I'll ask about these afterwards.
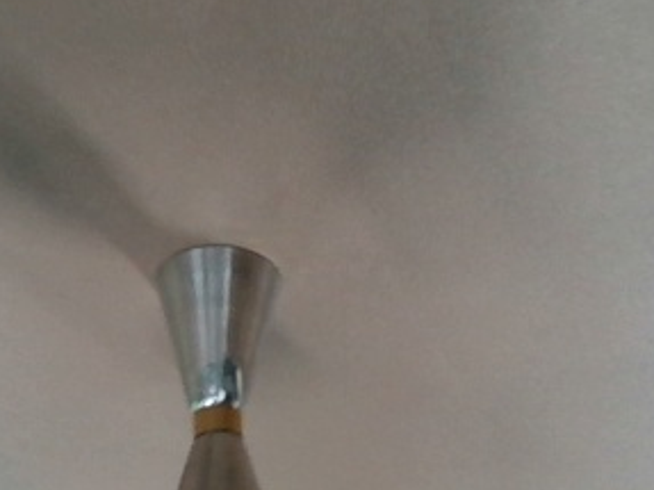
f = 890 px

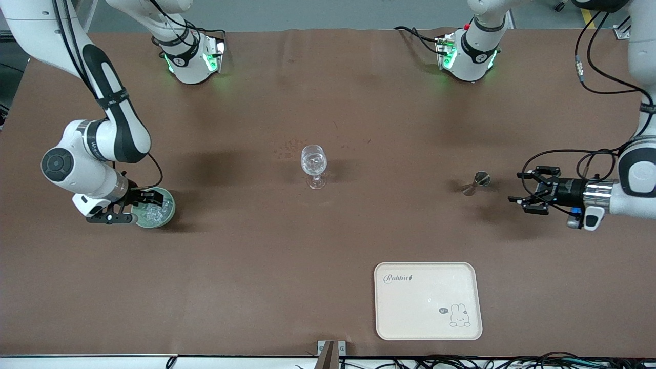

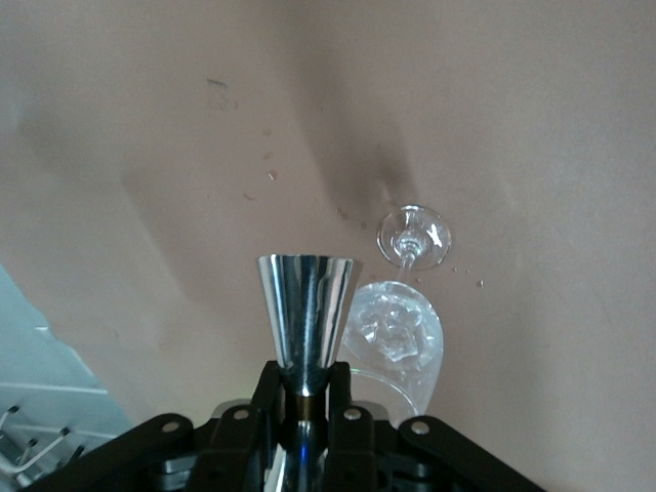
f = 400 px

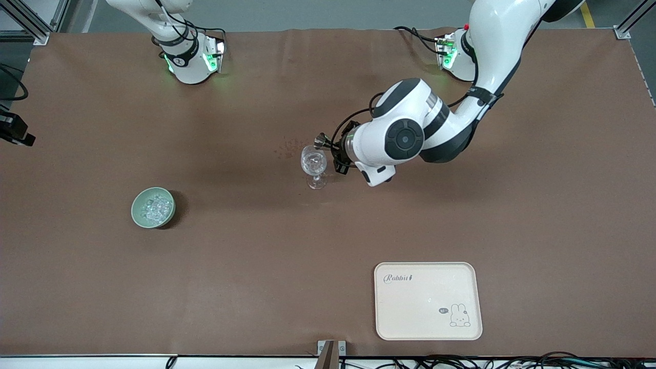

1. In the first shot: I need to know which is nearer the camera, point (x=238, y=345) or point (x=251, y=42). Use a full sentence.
Comparing how far point (x=238, y=345) and point (x=251, y=42) are from the camera, the nearer is point (x=251, y=42).
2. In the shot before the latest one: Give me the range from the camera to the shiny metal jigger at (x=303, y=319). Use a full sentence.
Measured from the camera, the shiny metal jigger at (x=303, y=319) is 13.4 cm away.
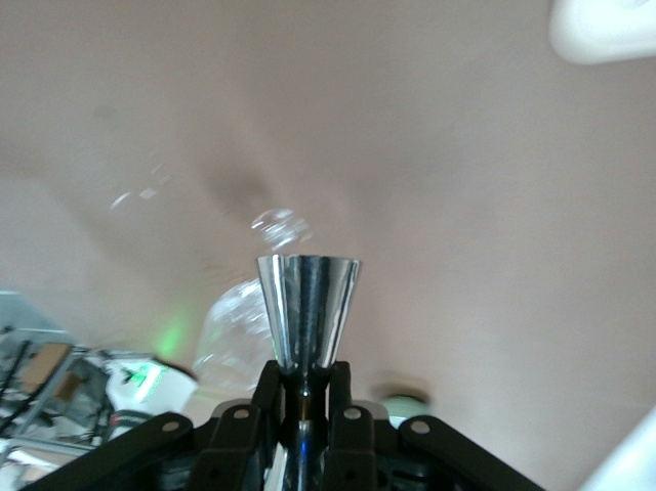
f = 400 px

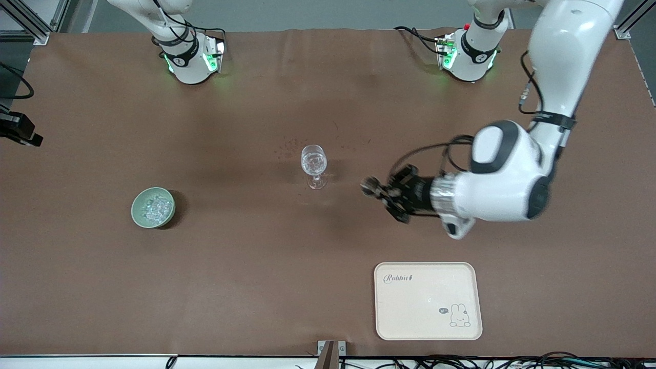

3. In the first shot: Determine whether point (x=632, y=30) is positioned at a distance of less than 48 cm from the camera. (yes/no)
Yes.
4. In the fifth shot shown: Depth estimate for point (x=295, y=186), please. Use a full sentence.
Along the camera's viewing axis, point (x=295, y=186) is 44.2 cm out.
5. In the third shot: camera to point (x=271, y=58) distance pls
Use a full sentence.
Measured from the camera, point (x=271, y=58) is 33.0 cm away.
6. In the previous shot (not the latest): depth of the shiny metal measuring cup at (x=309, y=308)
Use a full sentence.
Looking through the camera, the shiny metal measuring cup at (x=309, y=308) is about 13.3 cm away.
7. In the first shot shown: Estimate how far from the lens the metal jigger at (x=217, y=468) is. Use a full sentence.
Looking through the camera, the metal jigger at (x=217, y=468) is about 23.7 cm away.
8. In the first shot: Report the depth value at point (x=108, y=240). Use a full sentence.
The estimated depth of point (x=108, y=240) from the camera is 26.1 cm.
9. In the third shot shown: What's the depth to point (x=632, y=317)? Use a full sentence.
Point (x=632, y=317) appears at a camera distance of 34.9 cm.
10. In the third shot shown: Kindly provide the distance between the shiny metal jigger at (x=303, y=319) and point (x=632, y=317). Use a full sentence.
Between the shiny metal jigger at (x=303, y=319) and point (x=632, y=317), the distance is 35.2 cm.
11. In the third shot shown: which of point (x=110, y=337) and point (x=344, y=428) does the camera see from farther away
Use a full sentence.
Checking point (x=110, y=337) against point (x=344, y=428), the farther from the camera turns out to be point (x=110, y=337).
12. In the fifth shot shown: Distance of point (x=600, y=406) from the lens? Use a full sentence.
Point (x=600, y=406) sits 69.4 cm from the camera.
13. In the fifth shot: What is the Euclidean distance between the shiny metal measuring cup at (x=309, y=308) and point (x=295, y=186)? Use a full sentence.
The vector from the shiny metal measuring cup at (x=309, y=308) to point (x=295, y=186) has a length of 32.3 cm.
